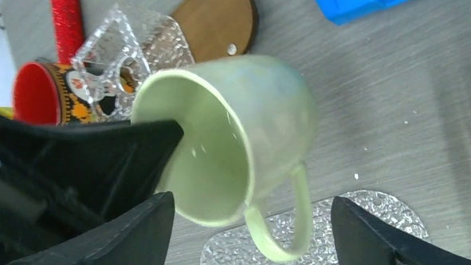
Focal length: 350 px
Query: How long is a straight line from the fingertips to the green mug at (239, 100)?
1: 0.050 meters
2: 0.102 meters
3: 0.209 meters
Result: 1: 0.050 meters
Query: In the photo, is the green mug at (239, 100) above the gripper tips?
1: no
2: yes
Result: 2: yes
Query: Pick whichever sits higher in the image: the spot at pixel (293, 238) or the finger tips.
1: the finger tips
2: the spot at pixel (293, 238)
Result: 1: the finger tips
